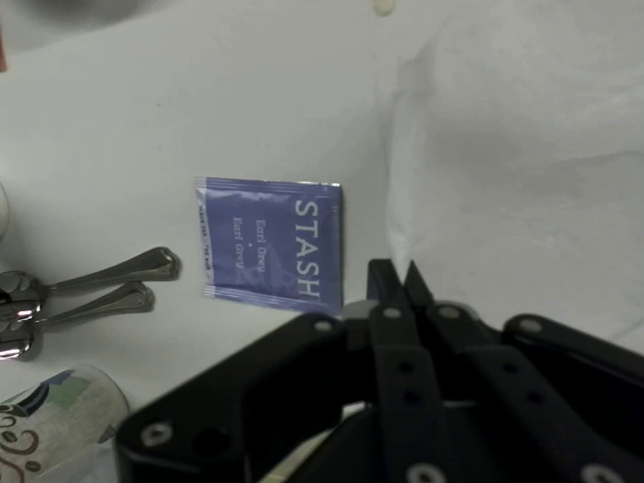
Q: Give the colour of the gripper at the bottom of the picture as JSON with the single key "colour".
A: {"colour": "black"}
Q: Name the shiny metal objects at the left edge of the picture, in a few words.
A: metal cutlery
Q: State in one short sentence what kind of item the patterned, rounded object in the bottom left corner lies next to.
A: The patterned object is next to the metal cutlery.
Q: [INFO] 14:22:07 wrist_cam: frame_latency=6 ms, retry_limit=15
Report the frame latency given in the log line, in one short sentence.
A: The frame latency is 6 ms.
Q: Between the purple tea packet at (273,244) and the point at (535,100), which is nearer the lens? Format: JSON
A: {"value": "point at (535,100)"}
